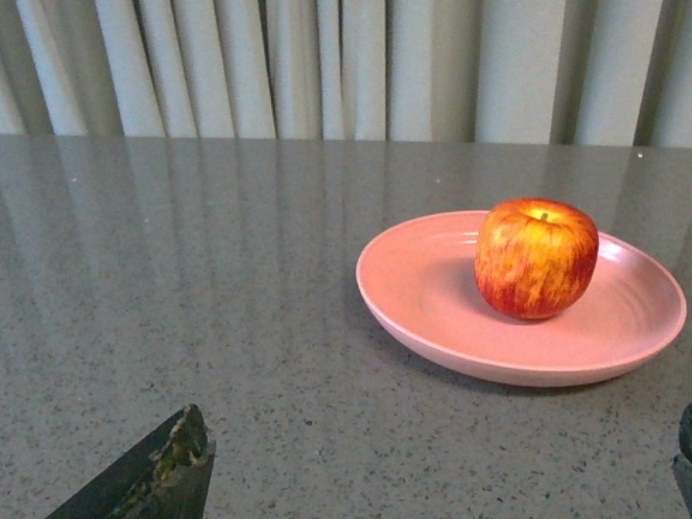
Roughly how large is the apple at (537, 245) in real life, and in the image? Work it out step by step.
Real span: about 7.0 cm
Endpoints: (525, 319), (545, 199)
Span in pixels = sqrt((545 - 525)^2 + (319 - 199)^2) = 122 px
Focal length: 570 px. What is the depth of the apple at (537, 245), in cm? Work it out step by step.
Distance from the camera = focal length * real span / span in pixels = 570 * 7.0 / 122 = 32.7 cm
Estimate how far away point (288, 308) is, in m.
0.36
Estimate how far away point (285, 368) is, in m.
0.30
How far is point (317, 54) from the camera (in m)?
0.67
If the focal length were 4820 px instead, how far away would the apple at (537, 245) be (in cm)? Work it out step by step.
Distance from the camera = focal length * real span / span in pixels = 4820 * 7.0 / 122 = 276.6 cm
